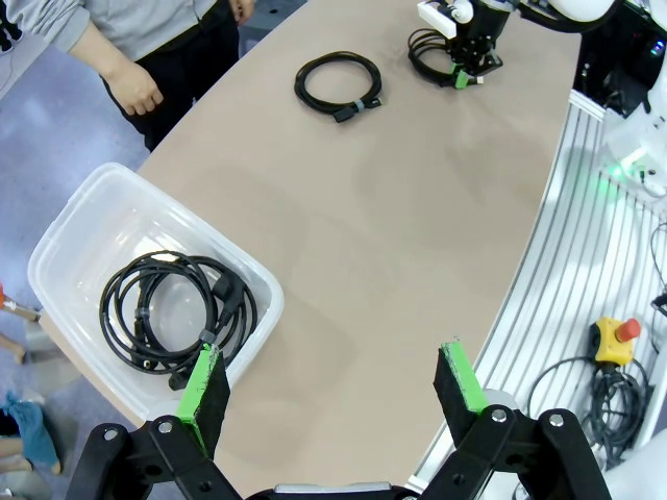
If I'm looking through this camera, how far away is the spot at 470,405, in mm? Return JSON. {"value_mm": 100}
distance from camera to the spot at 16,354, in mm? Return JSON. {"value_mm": 1191}
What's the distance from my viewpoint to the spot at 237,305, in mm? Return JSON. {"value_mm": 448}
